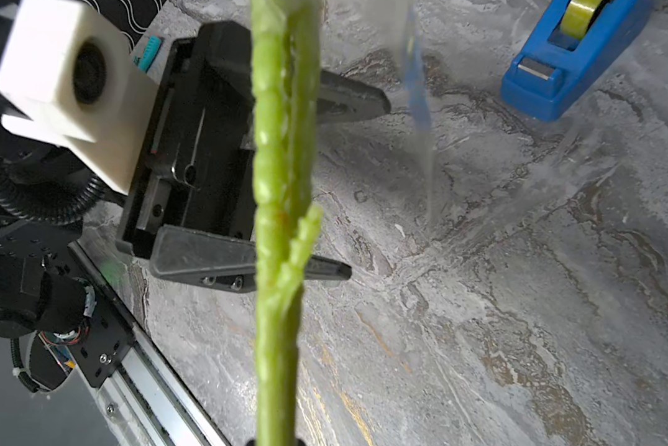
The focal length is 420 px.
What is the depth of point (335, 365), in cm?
36.9
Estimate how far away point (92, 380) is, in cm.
47.7
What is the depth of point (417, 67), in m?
0.41
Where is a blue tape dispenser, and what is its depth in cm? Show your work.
Pixel: (600, 8)
Edge pixels: (546, 9), (618, 55)
Size in pixels = √((618 - 546)² + (55 - 9)²) = 85 px
Physical size ≈ 6.6 cm
Distance from the camera = focal length · physical size / size in pixels = 420 · 6.6 / 85 = 32.6 cm
